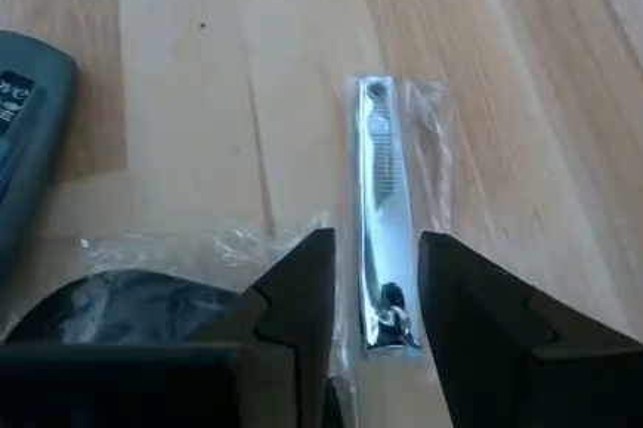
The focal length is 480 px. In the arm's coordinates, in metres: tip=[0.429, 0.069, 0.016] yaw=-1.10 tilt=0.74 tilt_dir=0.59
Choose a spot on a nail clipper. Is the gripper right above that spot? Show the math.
Nail clipper: pixel (377, 210)
Spot straight below the gripper: (379, 262)
Gap right in the picture ≈ 0.000 m
Gap up in the picture ≈ 0.015 m
Picture right, in the arm's axes = (cos(yaw), sin(yaw)) = (cos(-1.10), sin(-1.10)) = (0.454, -0.891)
Picture up, in the arm's axes = (-sin(yaw), cos(yaw)) = (0.891, 0.454)
Move = gap right × picture right + gap up × picture up = 0.000 × (0.454, -0.891) + 0.015 × (0.891, 0.454) = (0.013, 0.007) m
Target = tip + move = (0.429, 0.069) + (0.013, 0.007) = (0.442, 0.076) m
Distance to move = √(0.013² + 0.007²) = 0.015 m
Lined up (within 0.02 m)? 0.015 < 0.02, so yes
